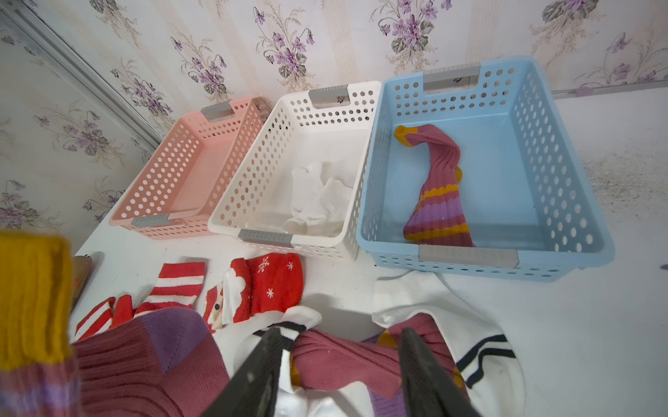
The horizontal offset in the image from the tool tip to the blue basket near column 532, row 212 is 244 mm to the right.
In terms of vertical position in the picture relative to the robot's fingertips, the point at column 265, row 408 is further down.
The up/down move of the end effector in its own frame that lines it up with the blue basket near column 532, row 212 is 48 mm down.
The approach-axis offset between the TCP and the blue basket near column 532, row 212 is 199 mm.
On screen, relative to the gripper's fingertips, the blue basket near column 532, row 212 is higher.
